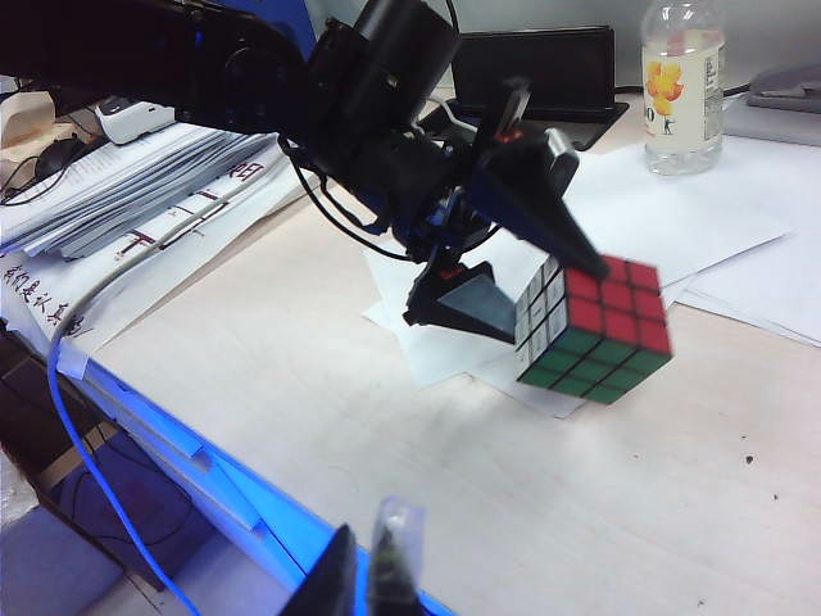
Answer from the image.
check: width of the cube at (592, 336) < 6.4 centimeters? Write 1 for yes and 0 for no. 0
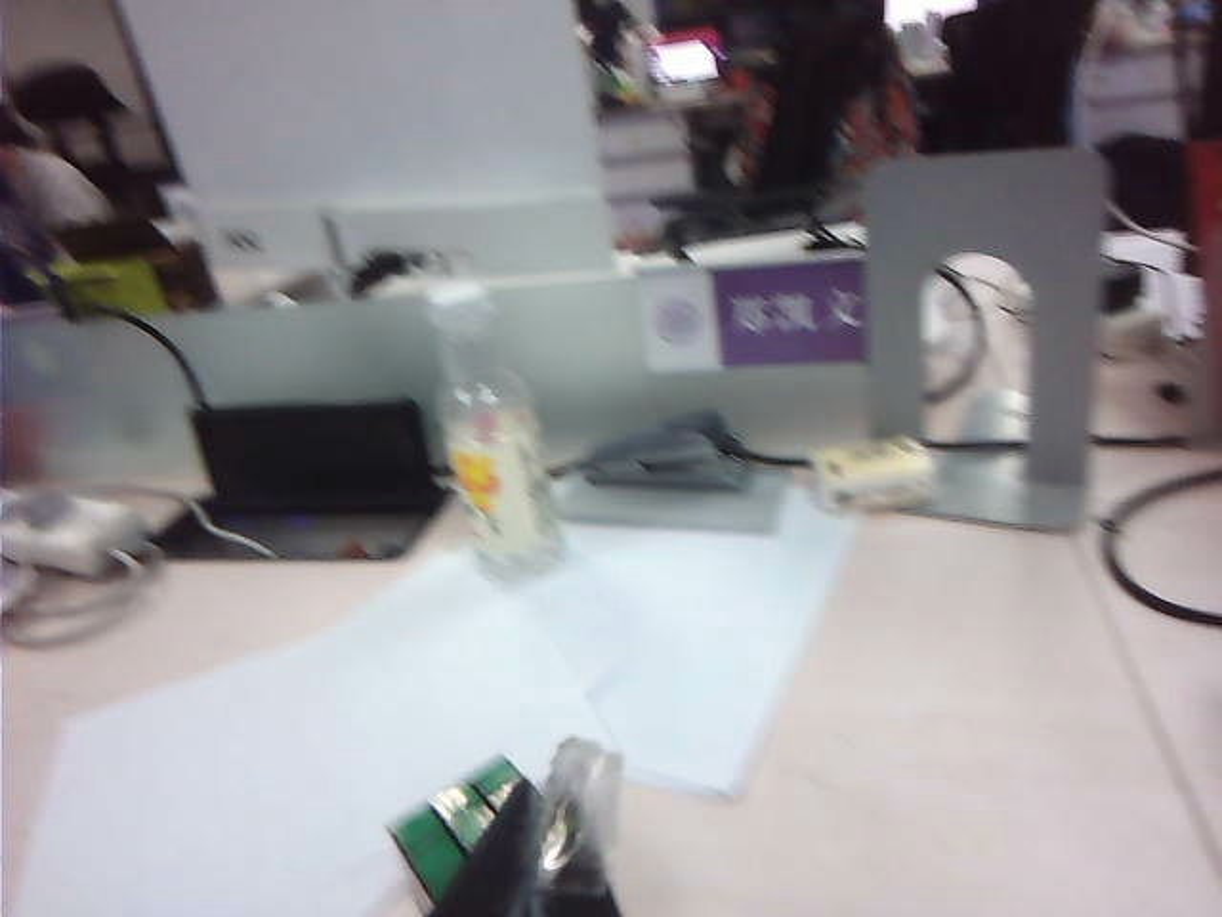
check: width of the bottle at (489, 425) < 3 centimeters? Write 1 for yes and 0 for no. 0
